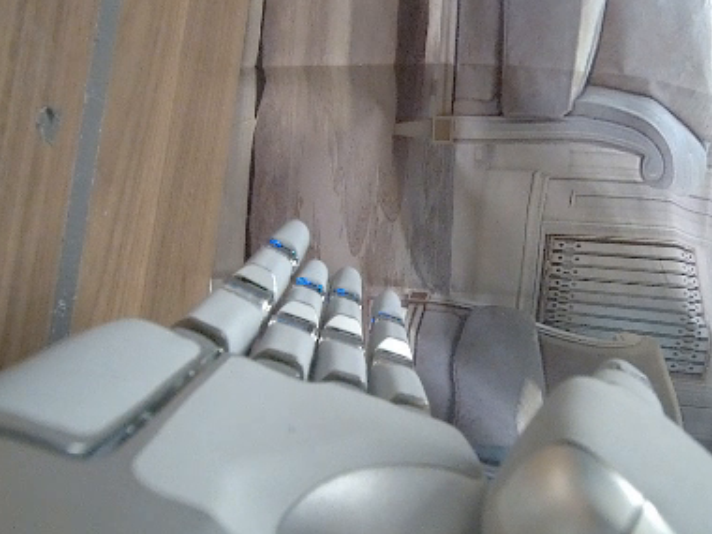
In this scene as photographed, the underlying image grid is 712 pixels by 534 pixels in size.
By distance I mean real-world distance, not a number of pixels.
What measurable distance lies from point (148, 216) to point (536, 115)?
1.259ft

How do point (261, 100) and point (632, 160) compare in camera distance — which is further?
point (261, 100)

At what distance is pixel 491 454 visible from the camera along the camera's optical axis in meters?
0.431

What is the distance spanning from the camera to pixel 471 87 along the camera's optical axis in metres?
0.454

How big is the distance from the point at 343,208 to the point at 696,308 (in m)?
0.407

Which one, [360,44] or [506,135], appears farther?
[360,44]

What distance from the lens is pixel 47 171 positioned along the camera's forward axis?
216mm

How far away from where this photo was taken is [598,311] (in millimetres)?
437

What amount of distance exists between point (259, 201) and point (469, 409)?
12.90 inches

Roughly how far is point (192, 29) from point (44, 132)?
0.651 feet

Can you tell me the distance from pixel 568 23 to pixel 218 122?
391 millimetres

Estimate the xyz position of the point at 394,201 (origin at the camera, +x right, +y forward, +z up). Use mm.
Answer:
(49, 498, 72)

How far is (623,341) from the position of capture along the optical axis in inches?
17.07

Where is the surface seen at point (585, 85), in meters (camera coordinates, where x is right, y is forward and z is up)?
(0.252, 0.431, 0.183)

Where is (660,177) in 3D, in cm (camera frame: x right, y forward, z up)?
(33.2, 41.6, 9.1)

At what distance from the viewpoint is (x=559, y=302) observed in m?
0.451

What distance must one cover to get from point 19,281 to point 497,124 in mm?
420

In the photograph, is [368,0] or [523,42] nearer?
[523,42]

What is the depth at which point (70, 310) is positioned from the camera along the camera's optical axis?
0.792 feet

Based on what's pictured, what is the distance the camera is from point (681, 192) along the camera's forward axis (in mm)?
424

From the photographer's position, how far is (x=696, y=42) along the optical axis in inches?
17.40
